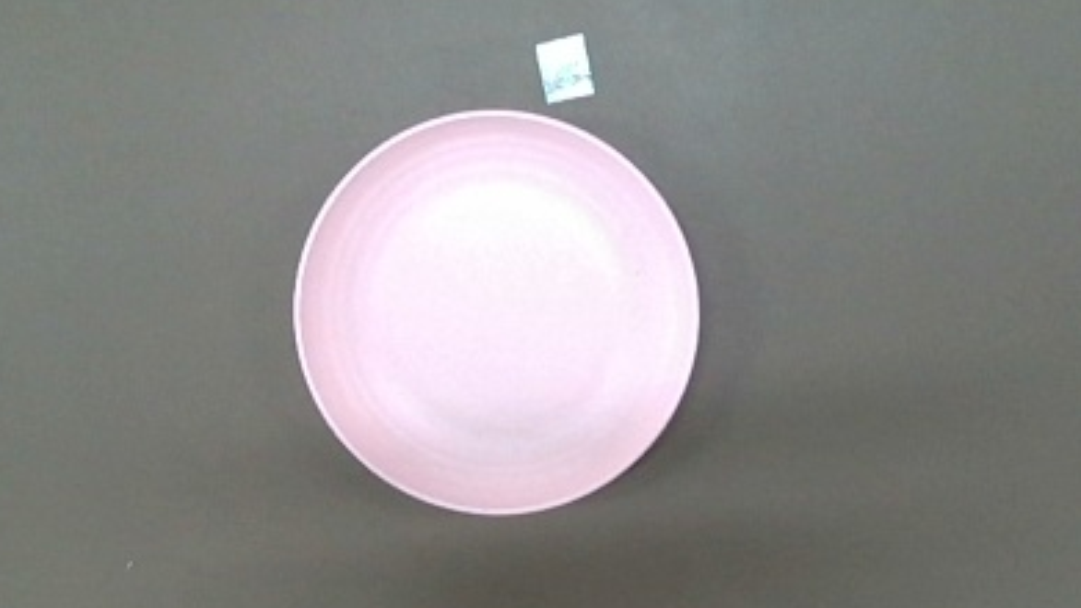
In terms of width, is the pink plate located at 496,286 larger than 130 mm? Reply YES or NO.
YES

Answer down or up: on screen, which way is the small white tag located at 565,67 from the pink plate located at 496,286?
up

